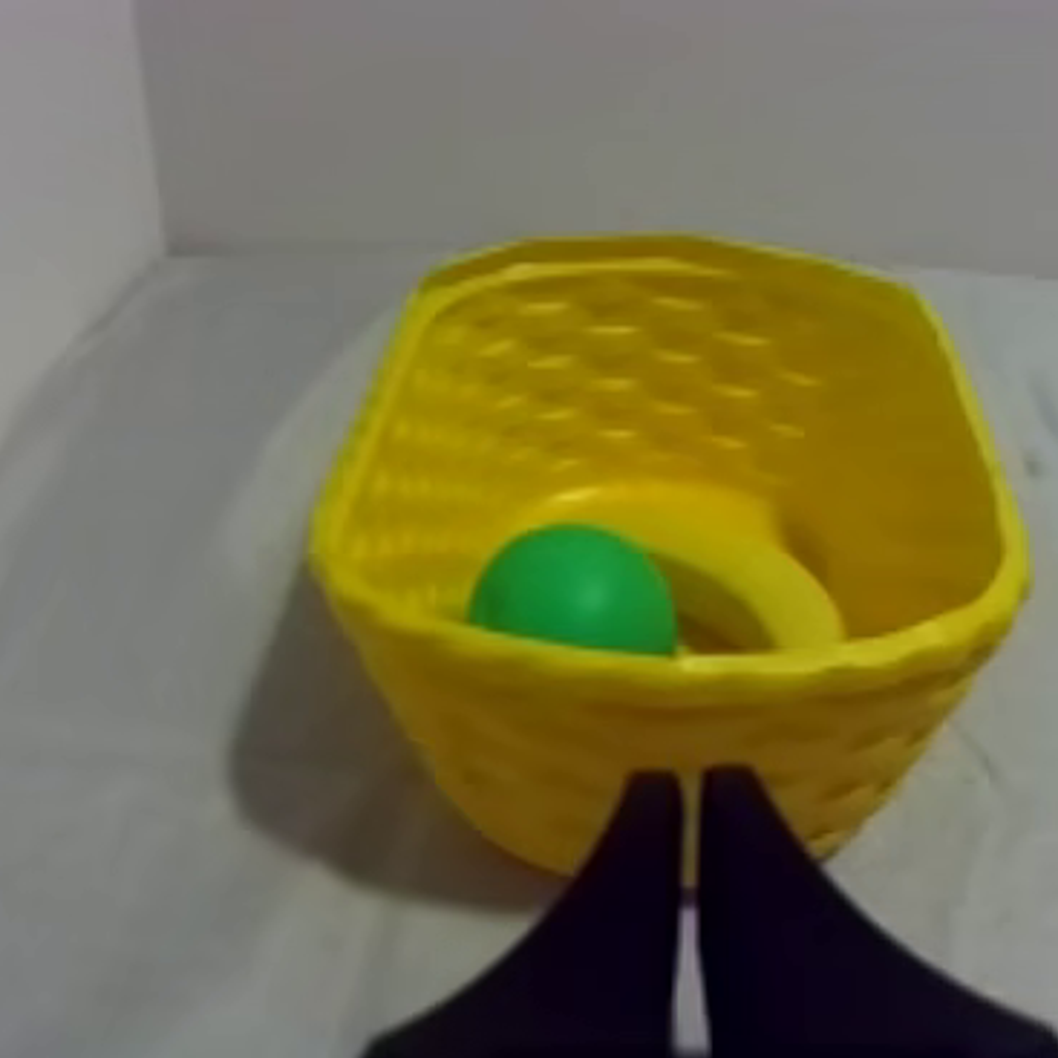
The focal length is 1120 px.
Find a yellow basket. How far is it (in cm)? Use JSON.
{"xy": [609, 358], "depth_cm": 43.5}
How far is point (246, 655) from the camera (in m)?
0.39
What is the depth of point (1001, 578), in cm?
26.4
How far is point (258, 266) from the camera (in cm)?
65.7
